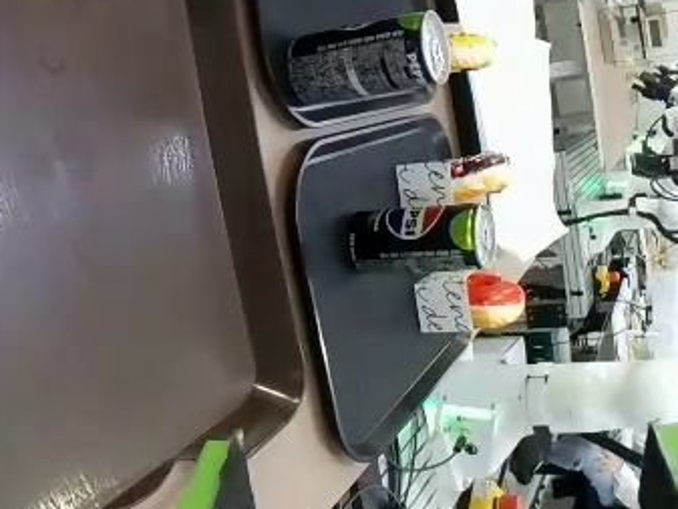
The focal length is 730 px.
**Question:** What is the depth value of the spot at pixel 153,250?
Options: 39.3 centimetres | 26.4 centimetres
**Answer:** 39.3 centimetres

**Question:** How far into the scene is the spot at pixel 369,371, counting from the camera?
Options: 11.0 centimetres | 61.3 centimetres | 34.5 centimetres | 19.5 centimetres
**Answer:** 61.3 centimetres

**Question:** Where along the depth axis is the spot at pixel 588,246, counting from the camera?
Options: 560.5 centimetres | 1188.0 centimetres | 264.5 centimetres
**Answer:** 264.5 centimetres

**Question:** For this image, determine the depth of the spot at pixel 399,403.
Options: 43.5 centimetres | 65.5 centimetres | 19.2 centimetres | 28.9 centimetres
**Answer:** 65.5 centimetres

**Question:** Where along the depth axis is the spot at pixel 274,455, counting from the camera?
Options: 48.1 centimetres | 21.9 centimetres | 71.3 centimetres | 32.4 centimetres
**Answer:** 48.1 centimetres

